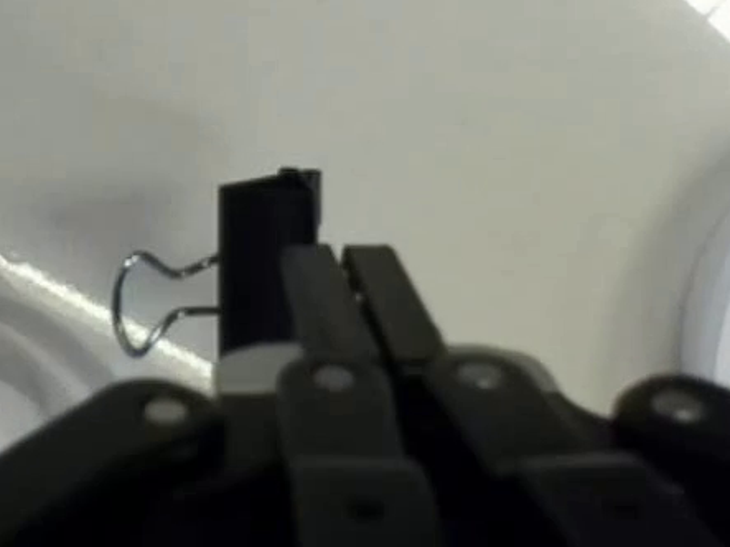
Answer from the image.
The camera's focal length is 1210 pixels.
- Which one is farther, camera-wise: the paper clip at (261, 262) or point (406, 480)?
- The paper clip at (261, 262) is the more distant one.
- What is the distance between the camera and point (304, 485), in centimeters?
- It's 10.3 centimeters away.
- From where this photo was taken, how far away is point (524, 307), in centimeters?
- I'd estimate 25.2 centimeters.
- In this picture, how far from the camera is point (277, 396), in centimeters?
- It's about 12.8 centimeters away.
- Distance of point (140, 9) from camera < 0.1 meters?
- No.
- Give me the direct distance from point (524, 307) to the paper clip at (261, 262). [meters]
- Around 0.091 meters, point to point.
